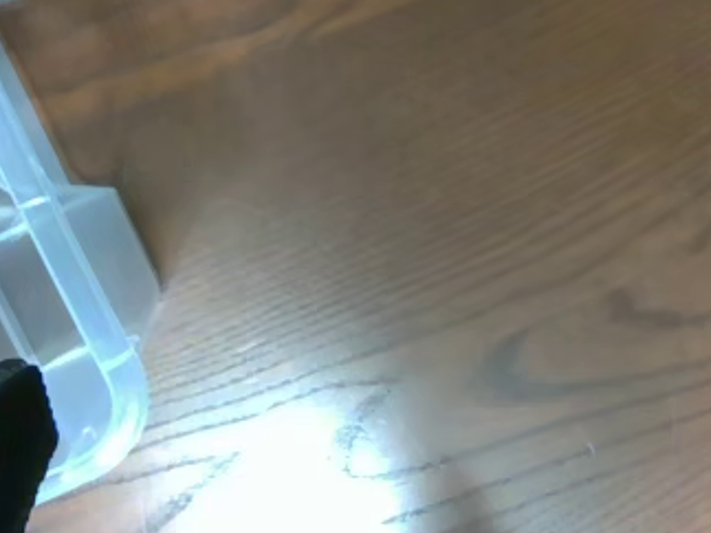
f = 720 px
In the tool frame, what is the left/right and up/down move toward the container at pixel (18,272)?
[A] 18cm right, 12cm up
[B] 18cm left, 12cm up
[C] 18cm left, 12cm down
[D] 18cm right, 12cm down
C

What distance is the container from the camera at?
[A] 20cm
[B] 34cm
B

